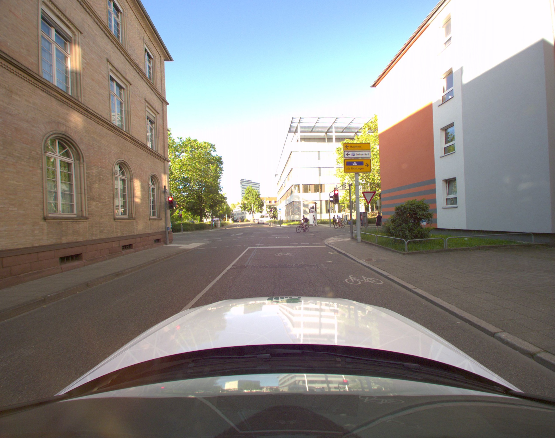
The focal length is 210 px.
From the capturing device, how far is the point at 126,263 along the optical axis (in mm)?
8043

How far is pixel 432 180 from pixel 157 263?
1484 cm

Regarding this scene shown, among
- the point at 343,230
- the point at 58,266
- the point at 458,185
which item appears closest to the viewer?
the point at 58,266

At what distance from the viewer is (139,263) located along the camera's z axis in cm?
819

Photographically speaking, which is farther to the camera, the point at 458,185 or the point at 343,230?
the point at 343,230

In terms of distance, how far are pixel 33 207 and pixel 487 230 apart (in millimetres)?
16892

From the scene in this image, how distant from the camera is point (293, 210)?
48.4 metres

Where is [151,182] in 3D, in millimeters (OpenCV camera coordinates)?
(-8462, -2279, 13477)

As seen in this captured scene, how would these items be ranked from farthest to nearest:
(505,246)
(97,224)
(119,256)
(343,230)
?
(343,230) > (119,256) > (97,224) > (505,246)

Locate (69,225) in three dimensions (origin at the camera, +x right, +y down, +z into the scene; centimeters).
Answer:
(-730, 26, 716)

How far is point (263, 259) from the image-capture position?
784 centimetres

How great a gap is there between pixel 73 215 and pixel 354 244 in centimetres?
1191

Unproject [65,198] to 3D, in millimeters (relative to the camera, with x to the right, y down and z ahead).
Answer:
(-7751, -698, 7465)

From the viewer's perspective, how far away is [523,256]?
6098 mm

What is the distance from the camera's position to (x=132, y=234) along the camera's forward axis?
10.7 meters

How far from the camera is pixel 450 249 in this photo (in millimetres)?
7528

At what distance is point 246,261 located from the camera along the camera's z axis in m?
7.58

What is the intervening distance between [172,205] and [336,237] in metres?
11.8

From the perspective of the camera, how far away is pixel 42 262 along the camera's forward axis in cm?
617

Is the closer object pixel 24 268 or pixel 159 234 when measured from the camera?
pixel 24 268

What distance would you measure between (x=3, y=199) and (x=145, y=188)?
22.6 ft

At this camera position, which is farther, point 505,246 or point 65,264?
point 505,246

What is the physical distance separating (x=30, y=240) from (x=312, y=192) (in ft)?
146
